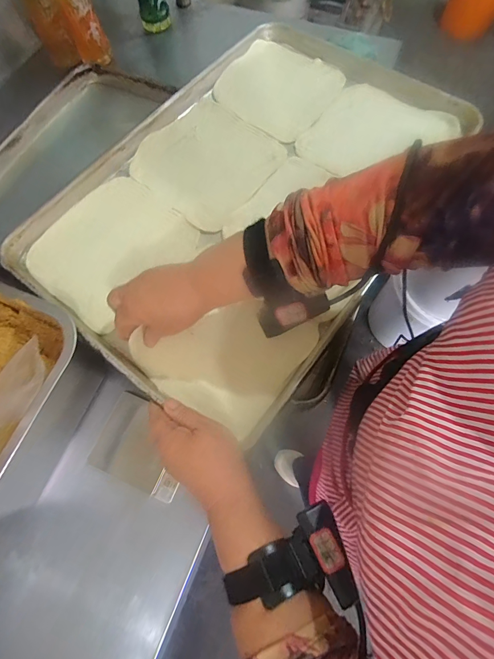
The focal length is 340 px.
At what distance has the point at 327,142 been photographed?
50.1 centimetres

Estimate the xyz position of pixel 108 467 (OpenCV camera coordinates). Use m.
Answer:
(-0.178, 0.175, 0.442)

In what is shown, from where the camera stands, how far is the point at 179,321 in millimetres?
336

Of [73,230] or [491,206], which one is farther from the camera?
[73,230]

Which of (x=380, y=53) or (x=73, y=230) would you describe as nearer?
(x=73, y=230)

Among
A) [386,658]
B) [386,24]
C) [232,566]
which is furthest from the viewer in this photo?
[386,24]

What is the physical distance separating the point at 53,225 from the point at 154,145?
0.640 feet

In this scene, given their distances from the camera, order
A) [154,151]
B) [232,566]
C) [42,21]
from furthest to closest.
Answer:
[42,21]
[154,151]
[232,566]

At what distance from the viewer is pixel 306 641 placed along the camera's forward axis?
24.6cm

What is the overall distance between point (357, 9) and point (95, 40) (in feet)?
4.840

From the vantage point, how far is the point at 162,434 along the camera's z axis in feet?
1.072

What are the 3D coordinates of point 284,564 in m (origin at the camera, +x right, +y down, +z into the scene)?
(0.029, 0.182, 0.277)

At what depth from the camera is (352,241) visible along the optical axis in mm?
261

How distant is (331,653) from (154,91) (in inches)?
29.46

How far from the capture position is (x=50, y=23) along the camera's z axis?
65.7 cm

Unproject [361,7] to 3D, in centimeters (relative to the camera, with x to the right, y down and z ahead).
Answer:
(53.8, -151.5, 152.0)

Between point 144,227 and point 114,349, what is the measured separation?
0.170 metres

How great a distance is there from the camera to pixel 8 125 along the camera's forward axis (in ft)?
2.396

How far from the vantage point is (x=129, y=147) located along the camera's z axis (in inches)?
18.99

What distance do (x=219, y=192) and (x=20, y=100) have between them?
2.076 feet

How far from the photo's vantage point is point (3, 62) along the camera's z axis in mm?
724

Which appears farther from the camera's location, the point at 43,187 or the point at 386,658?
the point at 43,187

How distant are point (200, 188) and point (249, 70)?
246 mm
